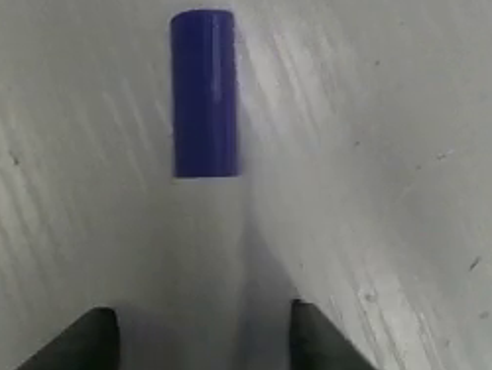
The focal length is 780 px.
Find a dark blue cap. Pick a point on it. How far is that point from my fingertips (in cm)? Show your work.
Where the fingertips would meet: pixel (202, 323), depth ≈ 14.9 cm
Dark blue cap: pixel (201, 34), depth ≈ 14.2 cm
Ahead = object depth - fingertip depth = 14.2 - 14.9 = -0.7 cm
Right of the fingertips ≈ 0.0 cm
Down from the fingertips ≈ -5.3 cm
Total distance = √(ahead² + right² + down²) = √((-0.7)² + 0.0² + (-5.3)²) = 5.3 cm
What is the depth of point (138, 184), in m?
0.15
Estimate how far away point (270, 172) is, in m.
0.15
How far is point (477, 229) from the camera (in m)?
0.15
